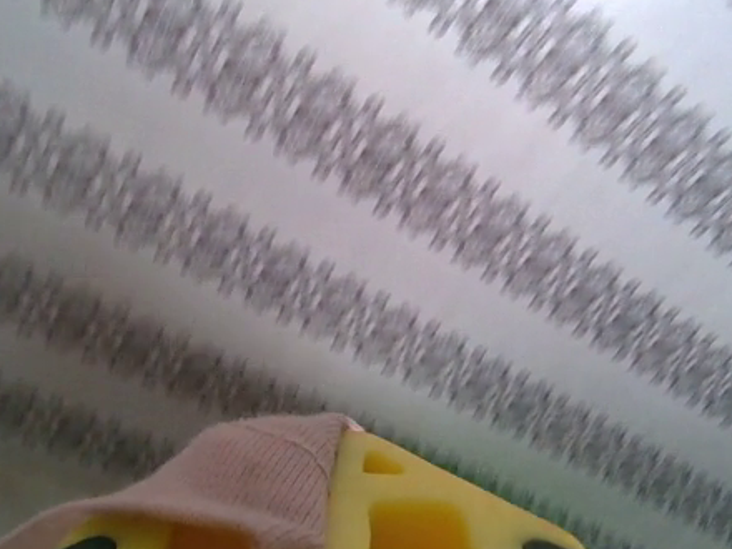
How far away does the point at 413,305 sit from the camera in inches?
22.99

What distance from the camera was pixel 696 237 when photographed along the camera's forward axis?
577mm

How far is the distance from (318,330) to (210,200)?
161 mm

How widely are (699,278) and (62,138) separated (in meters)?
0.546

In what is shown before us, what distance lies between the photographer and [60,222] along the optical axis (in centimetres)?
48.5

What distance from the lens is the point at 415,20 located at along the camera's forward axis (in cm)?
43.0

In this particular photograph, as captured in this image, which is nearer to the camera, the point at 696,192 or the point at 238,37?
the point at 238,37

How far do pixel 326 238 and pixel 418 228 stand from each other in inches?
2.93

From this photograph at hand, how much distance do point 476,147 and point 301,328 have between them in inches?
8.64

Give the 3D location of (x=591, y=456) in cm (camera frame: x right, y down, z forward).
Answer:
(24.5, 19.8, 74.9)

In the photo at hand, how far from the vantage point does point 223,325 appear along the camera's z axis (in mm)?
570

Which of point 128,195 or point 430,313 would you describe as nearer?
point 128,195

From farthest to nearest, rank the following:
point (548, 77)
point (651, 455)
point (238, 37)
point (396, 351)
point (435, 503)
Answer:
point (651, 455), point (396, 351), point (548, 77), point (238, 37), point (435, 503)

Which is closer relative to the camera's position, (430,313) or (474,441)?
(430,313)

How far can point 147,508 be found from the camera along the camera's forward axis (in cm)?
6.9

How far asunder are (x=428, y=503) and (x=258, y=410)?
23.11 inches

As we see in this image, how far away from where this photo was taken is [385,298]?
0.575 m

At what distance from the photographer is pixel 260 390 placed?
624mm

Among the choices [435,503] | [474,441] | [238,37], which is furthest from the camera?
[474,441]

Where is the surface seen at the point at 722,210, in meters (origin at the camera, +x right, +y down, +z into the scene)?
(0.295, -0.054, 0.563)

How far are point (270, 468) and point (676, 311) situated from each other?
62.4cm

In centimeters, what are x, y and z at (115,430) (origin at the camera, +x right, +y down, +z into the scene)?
(-24.6, 15.2, 63.3)

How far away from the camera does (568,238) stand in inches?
22.08
